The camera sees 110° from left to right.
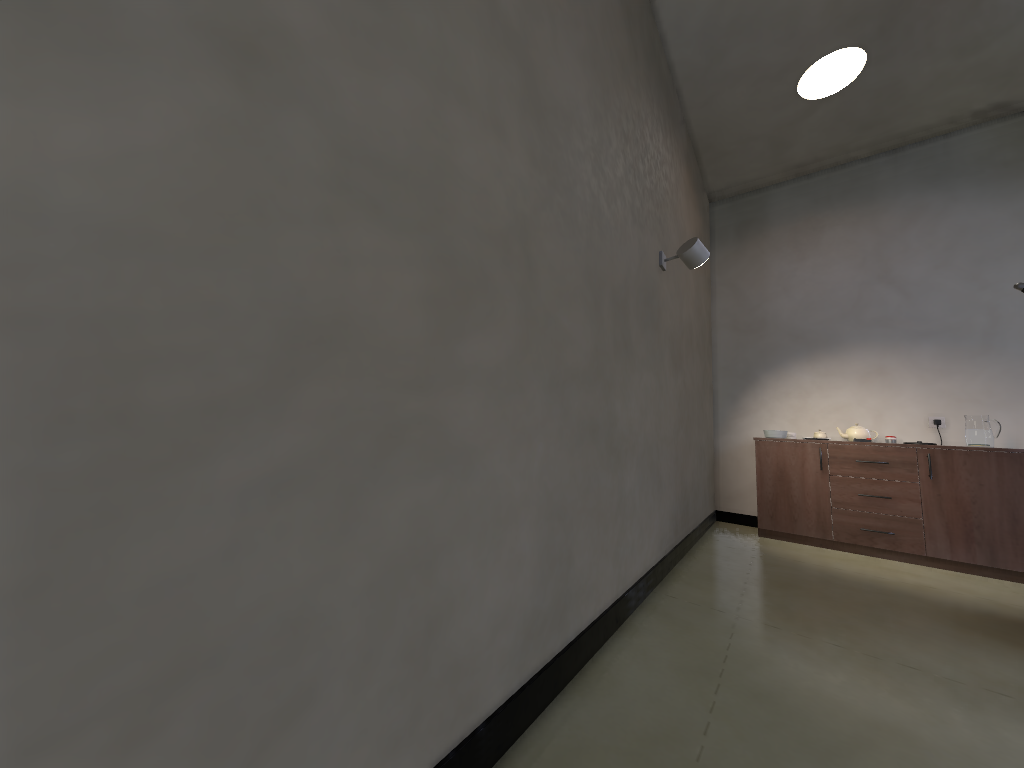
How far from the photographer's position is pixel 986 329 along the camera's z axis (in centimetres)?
263.8

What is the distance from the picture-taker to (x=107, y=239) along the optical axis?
1.197 ft

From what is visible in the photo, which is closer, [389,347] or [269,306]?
[269,306]

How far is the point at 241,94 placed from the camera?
462 millimetres

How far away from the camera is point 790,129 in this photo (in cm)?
295.0

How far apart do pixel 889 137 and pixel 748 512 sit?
11.017ft

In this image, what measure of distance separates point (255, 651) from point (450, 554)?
0.334 metres

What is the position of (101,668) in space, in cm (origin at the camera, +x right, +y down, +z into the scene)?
(-40.0, 27.7, 35.2)

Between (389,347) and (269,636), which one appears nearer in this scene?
(269,636)

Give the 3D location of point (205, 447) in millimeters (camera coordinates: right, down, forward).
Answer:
(-357, 74, 421)

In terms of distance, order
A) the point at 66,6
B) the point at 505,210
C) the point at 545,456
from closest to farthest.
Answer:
1. the point at 66,6
2. the point at 505,210
3. the point at 545,456

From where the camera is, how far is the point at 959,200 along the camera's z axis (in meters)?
2.810

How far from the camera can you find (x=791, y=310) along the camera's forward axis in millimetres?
3343

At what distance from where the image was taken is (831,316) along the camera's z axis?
316.7 cm

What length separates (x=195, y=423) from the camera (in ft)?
1.360

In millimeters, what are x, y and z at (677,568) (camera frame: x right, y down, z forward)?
(956, 1066, 2088)

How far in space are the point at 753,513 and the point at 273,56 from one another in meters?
4.111

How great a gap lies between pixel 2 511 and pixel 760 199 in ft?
15.867

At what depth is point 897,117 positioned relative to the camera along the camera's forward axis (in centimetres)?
279.1

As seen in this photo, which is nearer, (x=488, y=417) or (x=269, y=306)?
(x=269, y=306)

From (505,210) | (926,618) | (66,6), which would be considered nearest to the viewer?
(66,6)

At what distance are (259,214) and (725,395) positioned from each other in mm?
3947

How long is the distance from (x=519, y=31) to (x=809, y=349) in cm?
351.5
